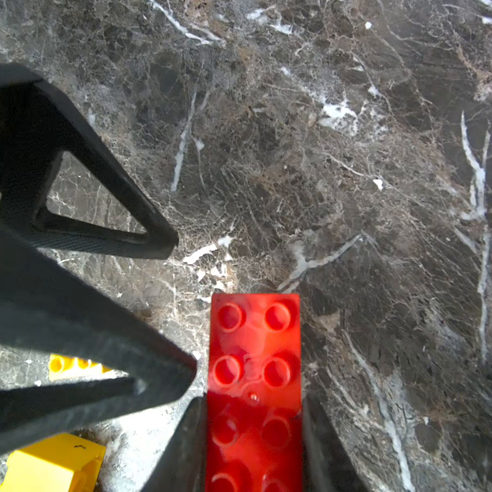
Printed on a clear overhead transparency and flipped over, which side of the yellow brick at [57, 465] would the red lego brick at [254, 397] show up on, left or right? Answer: left
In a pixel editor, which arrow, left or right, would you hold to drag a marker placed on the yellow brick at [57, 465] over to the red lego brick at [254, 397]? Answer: right
